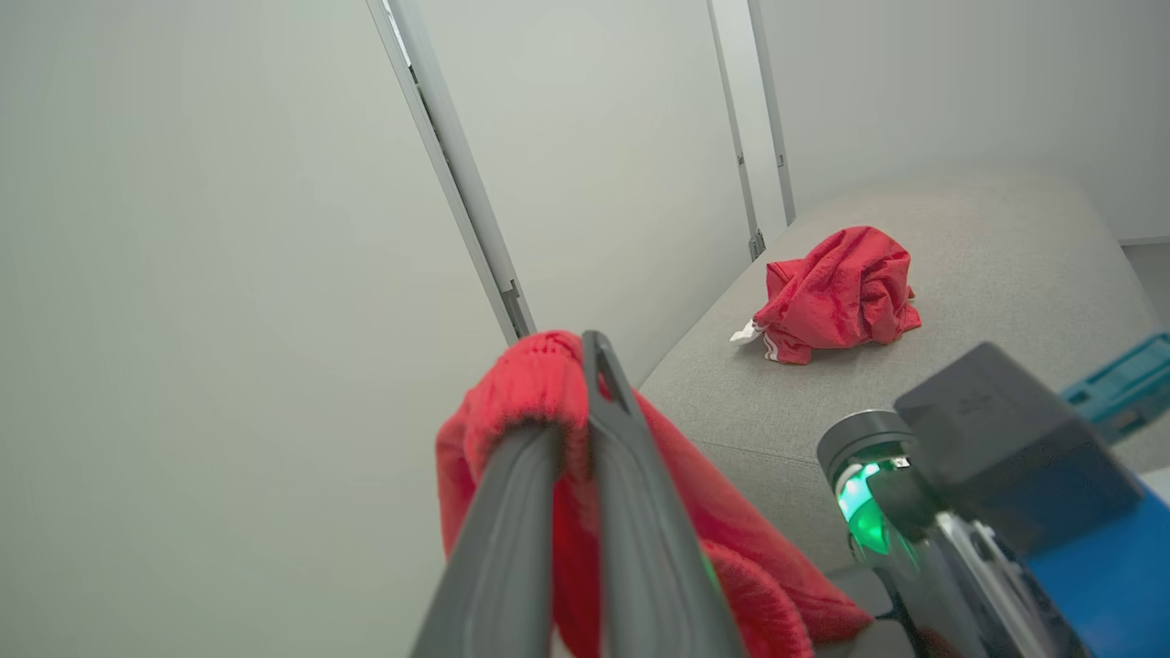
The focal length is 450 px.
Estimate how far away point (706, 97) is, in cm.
133.3
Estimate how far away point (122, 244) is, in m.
0.418
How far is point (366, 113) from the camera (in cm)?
60.1
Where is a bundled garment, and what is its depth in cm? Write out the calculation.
Pixel: (835, 292)
Endpoints: (809, 252), (834, 349)
Span in the image = √((834 − 809)² + (349 − 252)²) = 100 px
Physical span ≈ 11.2 cm
Depth = focal length × physical span / span in the image = 450 × 11.2 / 100 = 50.4 cm
